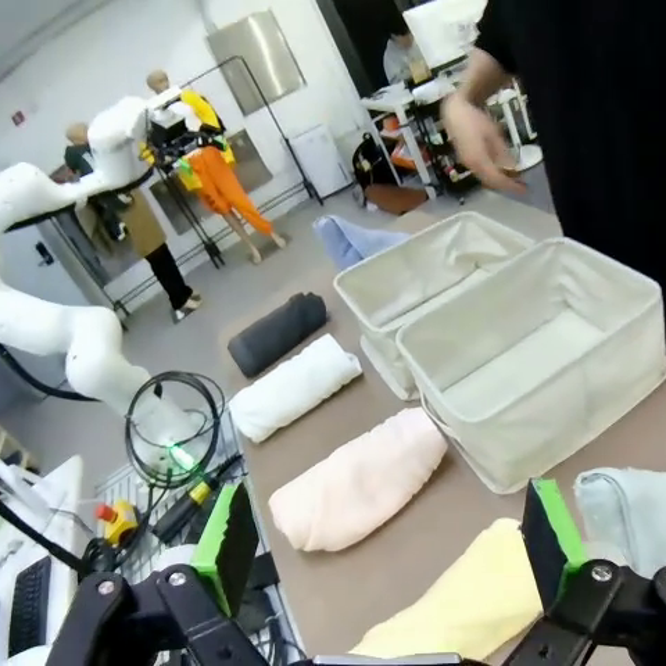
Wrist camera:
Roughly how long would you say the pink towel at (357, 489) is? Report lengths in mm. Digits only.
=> 221
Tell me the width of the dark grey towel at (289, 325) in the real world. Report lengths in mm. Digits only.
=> 82
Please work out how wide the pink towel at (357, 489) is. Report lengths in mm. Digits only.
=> 108
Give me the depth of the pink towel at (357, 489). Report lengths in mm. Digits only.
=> 579
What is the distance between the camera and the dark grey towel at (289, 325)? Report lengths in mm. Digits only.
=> 963
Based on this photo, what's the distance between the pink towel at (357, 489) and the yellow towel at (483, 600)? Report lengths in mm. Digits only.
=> 213
